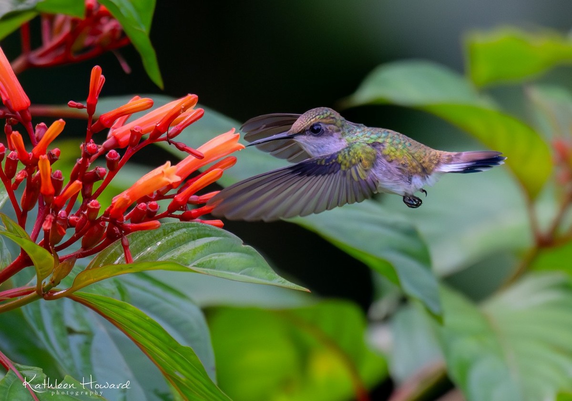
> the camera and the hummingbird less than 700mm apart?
Yes.
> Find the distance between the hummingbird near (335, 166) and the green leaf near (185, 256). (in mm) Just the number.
109
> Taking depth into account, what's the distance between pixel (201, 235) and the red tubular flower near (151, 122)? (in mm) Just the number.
46
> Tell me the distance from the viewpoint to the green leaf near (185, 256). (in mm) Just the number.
279
